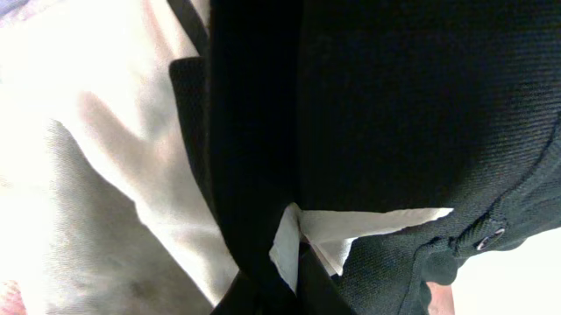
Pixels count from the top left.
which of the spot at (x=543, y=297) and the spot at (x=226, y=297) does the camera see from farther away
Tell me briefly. The more distant is the spot at (x=543, y=297).
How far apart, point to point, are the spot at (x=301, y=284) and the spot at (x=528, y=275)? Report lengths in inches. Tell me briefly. 22.4 in or so.
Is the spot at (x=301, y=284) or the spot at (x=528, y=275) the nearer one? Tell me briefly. The spot at (x=301, y=284) is in front.
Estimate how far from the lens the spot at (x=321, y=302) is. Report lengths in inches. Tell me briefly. About 2.4 in.
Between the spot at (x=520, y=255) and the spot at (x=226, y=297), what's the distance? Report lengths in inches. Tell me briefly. Looks like 22.0 in.
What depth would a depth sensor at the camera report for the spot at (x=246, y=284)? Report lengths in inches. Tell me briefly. That's 2.6 in.
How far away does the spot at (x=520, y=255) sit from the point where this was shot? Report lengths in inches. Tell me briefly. The spot at (x=520, y=255) sits about 17.5 in away.
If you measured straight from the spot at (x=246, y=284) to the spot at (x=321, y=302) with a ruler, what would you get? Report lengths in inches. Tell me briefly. 0.7 in
